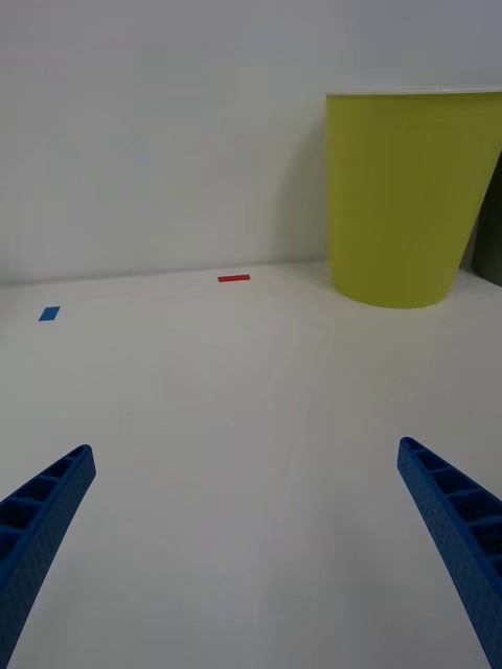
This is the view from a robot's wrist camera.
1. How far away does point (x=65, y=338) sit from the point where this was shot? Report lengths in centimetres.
Approximately 45.7 centimetres
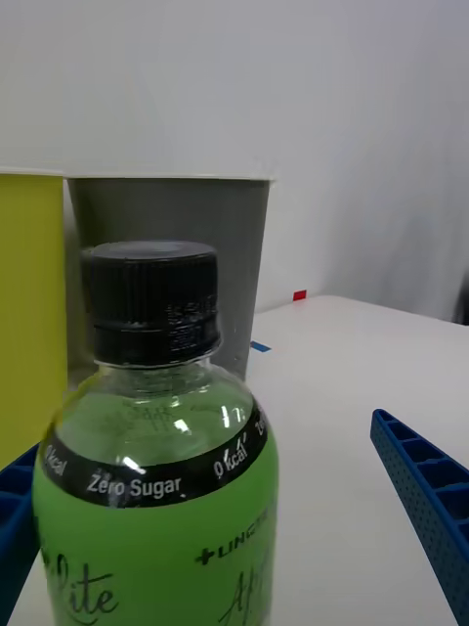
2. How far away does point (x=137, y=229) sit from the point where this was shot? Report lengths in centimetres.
Approximately 31.7 centimetres
